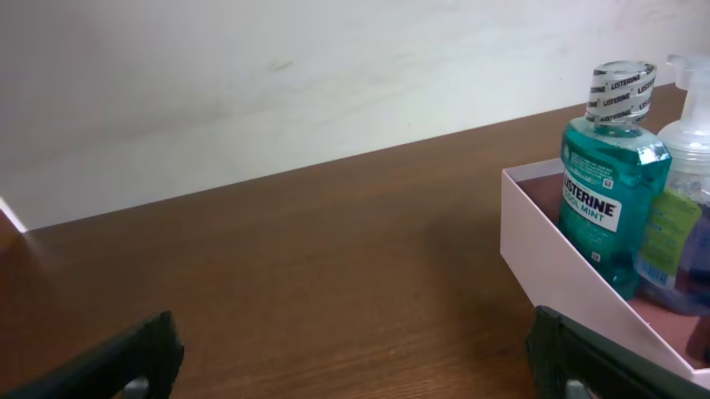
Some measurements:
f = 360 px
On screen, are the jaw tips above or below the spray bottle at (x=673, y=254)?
The jaw tips appear below the spray bottle at (x=673, y=254) in the 2D image.
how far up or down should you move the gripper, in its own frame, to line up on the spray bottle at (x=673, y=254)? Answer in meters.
It's 0.065 meters down.
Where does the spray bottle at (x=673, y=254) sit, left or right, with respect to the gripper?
My answer: right.
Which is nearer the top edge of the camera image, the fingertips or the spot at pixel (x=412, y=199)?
The spot at pixel (x=412, y=199) is closer to the top edge than the fingertips.
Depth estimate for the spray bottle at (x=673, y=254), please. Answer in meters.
Roughly 0.238 meters from the viewpoint.
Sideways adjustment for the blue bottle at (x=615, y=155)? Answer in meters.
About 0.162 meters to the right.
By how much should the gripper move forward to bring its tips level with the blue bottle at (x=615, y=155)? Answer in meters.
About 0.141 meters, forward only.
